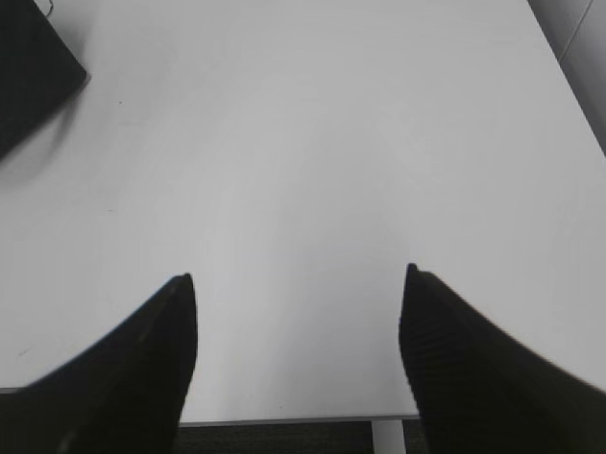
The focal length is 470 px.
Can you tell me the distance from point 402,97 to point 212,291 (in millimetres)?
269

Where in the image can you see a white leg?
(384, 440)

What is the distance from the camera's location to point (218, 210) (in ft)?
1.31

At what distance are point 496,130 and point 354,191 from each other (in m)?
0.15

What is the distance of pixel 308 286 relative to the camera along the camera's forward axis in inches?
14.23

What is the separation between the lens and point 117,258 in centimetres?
37.4

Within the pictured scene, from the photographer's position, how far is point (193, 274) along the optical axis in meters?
0.37

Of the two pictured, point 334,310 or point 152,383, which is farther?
point 334,310

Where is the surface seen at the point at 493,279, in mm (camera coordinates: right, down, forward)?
(145, 40, 362)

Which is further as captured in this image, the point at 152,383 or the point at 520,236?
the point at 520,236

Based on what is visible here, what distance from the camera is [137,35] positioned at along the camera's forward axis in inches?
20.49

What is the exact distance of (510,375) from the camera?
7.6 centimetres

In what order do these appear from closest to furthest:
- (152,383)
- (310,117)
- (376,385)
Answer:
(152,383), (376,385), (310,117)

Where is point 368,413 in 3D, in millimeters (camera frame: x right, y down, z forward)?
(42, 121, 313)

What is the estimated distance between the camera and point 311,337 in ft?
1.12

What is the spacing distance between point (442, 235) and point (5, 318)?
33.7 centimetres

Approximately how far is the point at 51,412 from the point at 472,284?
1.106ft

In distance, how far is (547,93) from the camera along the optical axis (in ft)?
1.54
